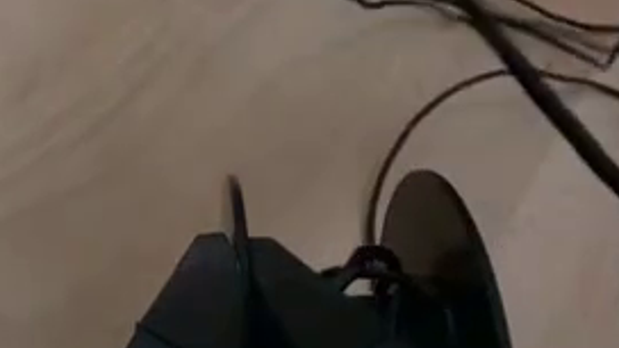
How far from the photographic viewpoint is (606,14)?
333 mm

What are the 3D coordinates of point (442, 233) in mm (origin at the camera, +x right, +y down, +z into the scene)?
(24, 11, 146)

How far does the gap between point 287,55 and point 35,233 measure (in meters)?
0.102

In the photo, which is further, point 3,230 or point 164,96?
point 164,96

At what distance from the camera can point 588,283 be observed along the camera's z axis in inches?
10.18

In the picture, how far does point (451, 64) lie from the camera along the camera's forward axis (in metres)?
0.273

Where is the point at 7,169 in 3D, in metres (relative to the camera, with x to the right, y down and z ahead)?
(-0.076, -0.001, 0.176)

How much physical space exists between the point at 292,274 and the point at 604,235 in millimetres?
206

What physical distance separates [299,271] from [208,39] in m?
0.145

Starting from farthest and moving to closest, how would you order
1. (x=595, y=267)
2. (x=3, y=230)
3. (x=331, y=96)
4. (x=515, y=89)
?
(x=515, y=89) → (x=595, y=267) → (x=331, y=96) → (x=3, y=230)

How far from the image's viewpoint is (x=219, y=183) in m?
0.205

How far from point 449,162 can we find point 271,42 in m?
0.070

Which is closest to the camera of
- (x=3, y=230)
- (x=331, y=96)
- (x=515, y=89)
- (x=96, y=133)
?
(x=3, y=230)

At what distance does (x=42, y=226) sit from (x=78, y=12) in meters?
0.068

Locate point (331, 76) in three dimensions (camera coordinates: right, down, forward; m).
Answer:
(0.006, -0.032, 0.243)

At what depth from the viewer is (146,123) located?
0.202 metres

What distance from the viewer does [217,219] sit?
0.200m

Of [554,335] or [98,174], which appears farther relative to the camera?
[554,335]

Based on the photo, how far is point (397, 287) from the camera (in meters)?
0.152

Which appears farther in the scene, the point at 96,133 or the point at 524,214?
the point at 524,214

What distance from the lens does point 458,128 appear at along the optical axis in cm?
26.1

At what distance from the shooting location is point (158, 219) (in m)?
0.191

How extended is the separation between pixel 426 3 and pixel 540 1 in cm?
6.0
